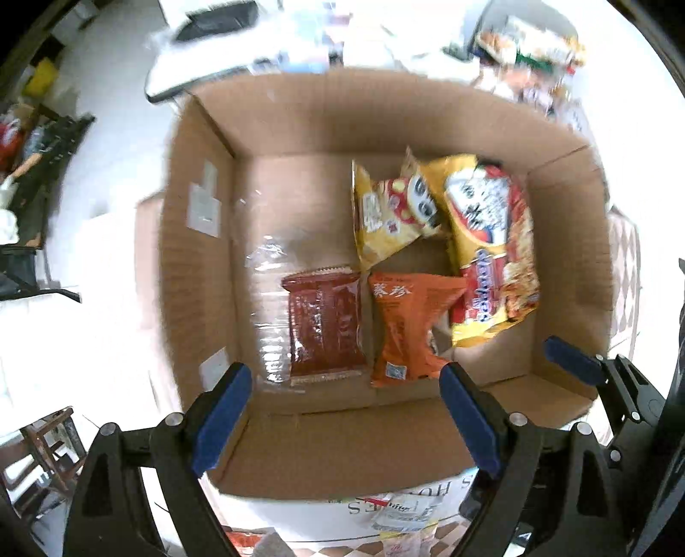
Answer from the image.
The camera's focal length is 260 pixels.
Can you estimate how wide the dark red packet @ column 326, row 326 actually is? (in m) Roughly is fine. ~0.06 m
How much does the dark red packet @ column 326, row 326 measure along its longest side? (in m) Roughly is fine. ~0.09 m
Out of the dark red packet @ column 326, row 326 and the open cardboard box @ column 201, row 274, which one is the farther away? the dark red packet
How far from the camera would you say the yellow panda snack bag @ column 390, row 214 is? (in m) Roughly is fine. ~0.18 m
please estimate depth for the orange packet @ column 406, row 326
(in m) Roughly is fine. ~0.19 m
